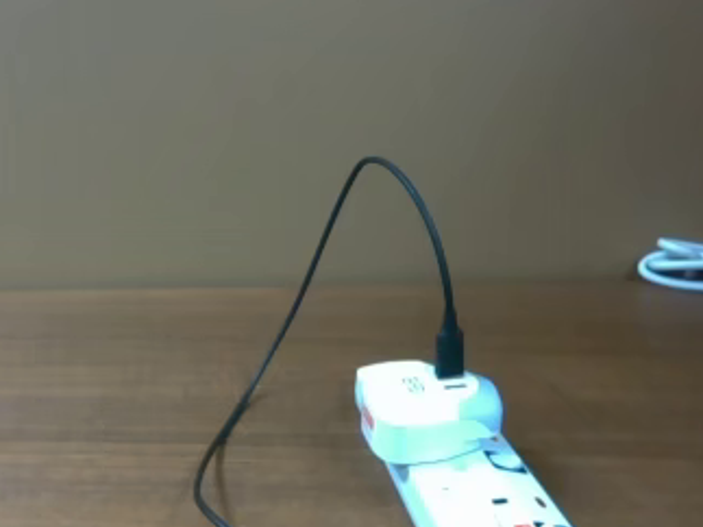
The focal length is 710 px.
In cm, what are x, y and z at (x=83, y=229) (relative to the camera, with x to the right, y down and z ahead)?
(-23.8, -3.1, 60.4)

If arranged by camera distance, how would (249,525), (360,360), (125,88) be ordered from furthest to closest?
(125,88) > (360,360) > (249,525)

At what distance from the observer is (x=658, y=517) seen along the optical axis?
0.376m

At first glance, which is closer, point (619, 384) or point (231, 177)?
point (619, 384)

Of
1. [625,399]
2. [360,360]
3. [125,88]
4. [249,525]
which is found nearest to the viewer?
[249,525]

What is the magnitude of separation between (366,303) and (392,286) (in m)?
0.043

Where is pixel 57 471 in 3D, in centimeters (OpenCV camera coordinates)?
(-17.0, 12.1, 38.4)

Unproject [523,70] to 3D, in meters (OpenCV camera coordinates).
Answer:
(0.132, -0.151, 0.593)

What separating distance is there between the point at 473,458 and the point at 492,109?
326 millimetres

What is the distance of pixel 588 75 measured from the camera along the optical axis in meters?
0.600

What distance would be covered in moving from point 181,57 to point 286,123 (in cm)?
9.9

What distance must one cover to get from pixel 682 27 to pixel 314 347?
1.229 ft

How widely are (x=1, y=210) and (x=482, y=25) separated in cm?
42.9

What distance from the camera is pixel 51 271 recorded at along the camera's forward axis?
0.614 metres

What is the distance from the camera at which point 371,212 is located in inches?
24.63

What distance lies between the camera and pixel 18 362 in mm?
496

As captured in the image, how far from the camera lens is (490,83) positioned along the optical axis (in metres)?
0.595

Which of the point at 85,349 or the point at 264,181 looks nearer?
the point at 85,349

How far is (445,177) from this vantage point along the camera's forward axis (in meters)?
0.620

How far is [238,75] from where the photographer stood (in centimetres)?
57.0

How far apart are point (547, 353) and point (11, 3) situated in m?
0.486

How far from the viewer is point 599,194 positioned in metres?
0.640

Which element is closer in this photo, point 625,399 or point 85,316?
point 625,399
